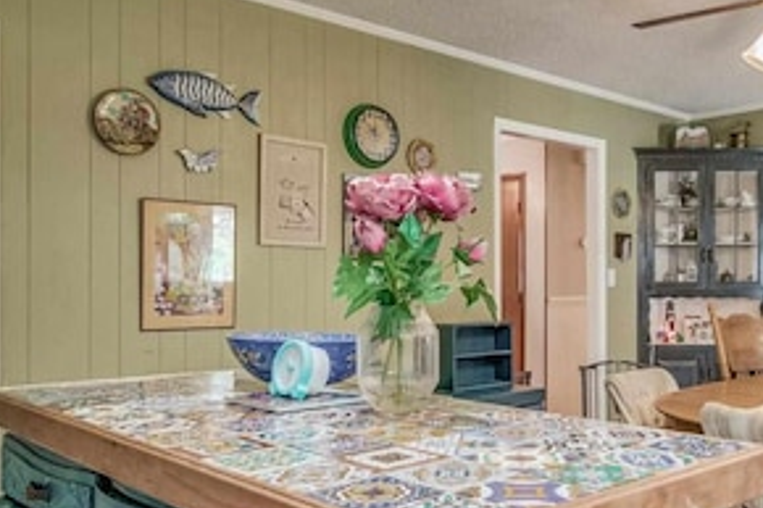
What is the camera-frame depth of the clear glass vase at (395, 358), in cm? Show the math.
Opposite edges: (415, 312), (414, 409)
Physical span parallel to the image plane ≈ 17.6 cm
Apparent span = √((415 - 414)² + (409 - 312)²) = 97 px
Focal length ≈ 800 px
Depth = focal length × physical span / apparent span = 800 × 17.6 / 97 = 145.2 cm
